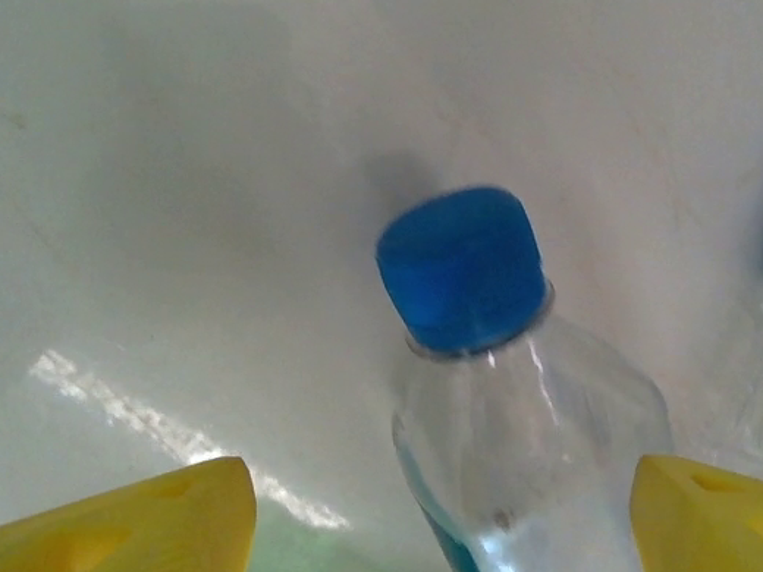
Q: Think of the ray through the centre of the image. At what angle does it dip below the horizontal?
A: 65 deg
